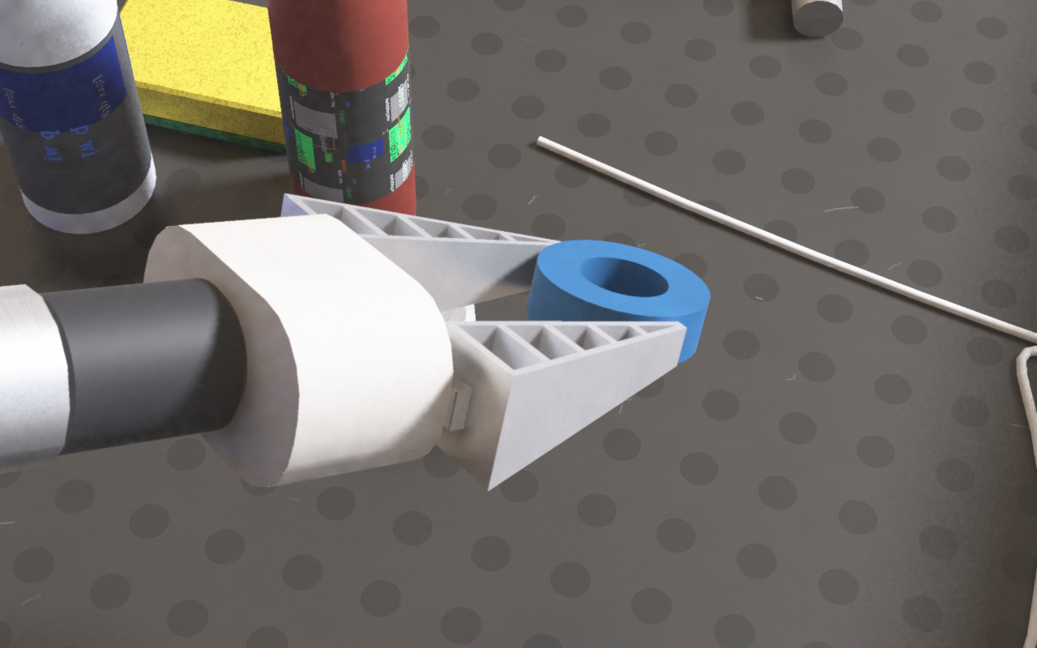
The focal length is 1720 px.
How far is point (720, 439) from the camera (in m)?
0.777
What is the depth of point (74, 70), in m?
0.758
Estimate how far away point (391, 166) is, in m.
0.794
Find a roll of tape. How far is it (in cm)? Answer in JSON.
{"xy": [620, 273], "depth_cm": 61.2}
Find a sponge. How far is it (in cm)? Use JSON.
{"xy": [206, 69], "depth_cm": 86.8}
